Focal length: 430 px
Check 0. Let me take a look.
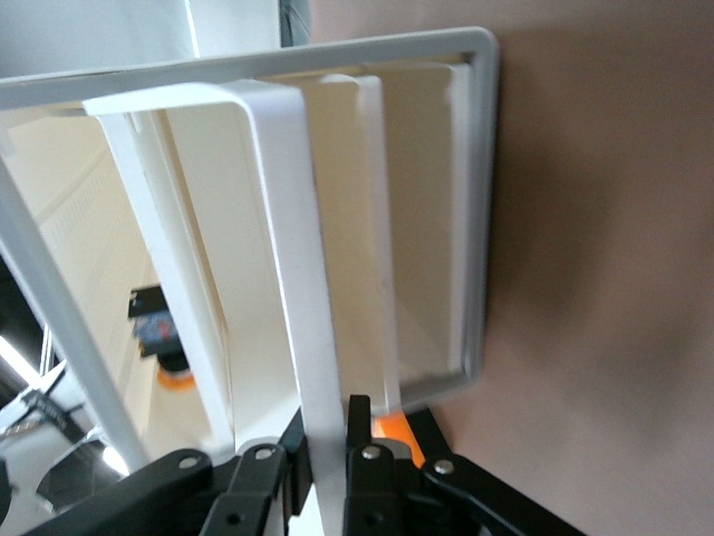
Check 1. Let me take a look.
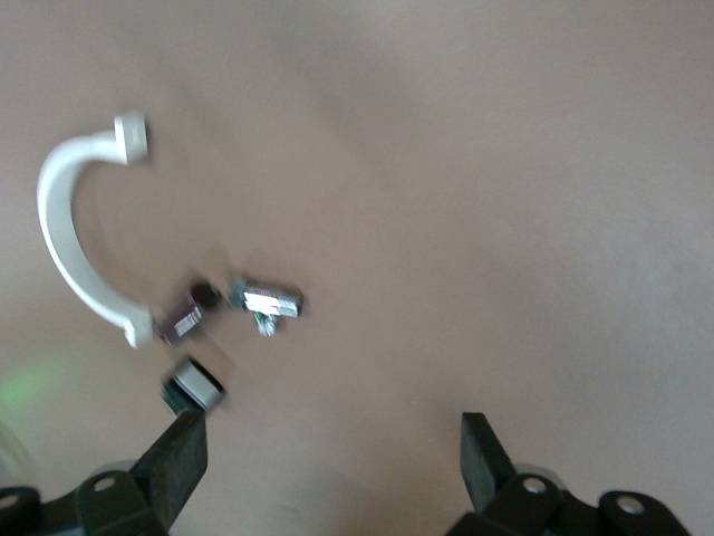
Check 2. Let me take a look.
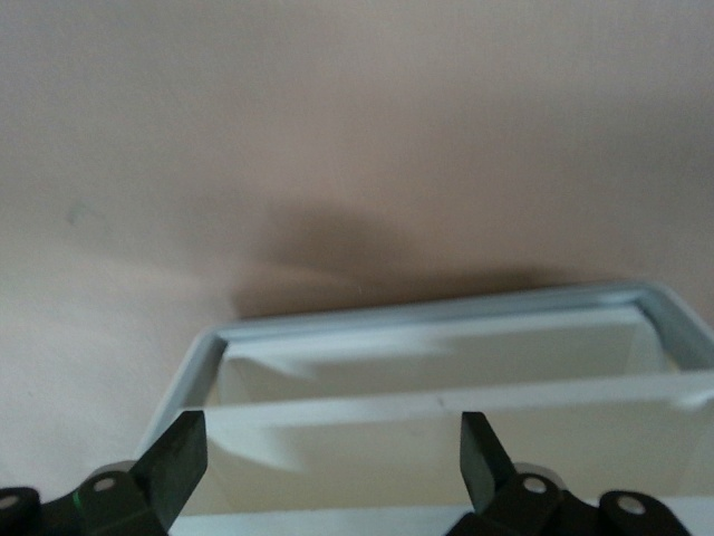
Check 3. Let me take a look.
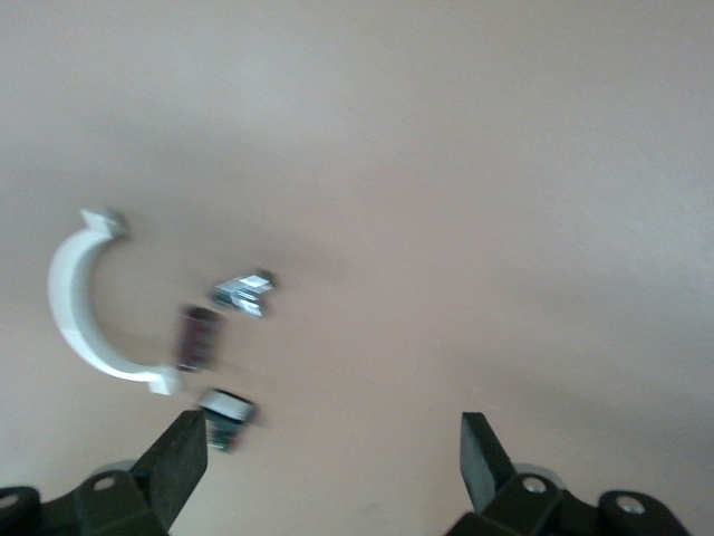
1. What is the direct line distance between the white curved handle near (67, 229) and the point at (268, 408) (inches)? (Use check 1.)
9.6 inches
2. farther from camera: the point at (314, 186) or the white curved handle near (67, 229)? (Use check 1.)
the white curved handle near (67, 229)
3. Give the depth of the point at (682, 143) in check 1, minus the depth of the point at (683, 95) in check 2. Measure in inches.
2.0 inches
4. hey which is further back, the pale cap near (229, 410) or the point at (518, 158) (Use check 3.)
the pale cap near (229, 410)
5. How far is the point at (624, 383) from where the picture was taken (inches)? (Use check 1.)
12.3 inches
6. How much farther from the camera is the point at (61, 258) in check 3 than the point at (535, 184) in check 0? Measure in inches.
7.9 inches
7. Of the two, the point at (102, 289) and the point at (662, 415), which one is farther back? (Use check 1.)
the point at (102, 289)
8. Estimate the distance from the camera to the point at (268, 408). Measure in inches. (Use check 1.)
16.3 inches
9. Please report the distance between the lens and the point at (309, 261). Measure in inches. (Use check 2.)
10.3 inches
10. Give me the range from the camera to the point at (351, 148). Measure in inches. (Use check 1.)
11.6 inches
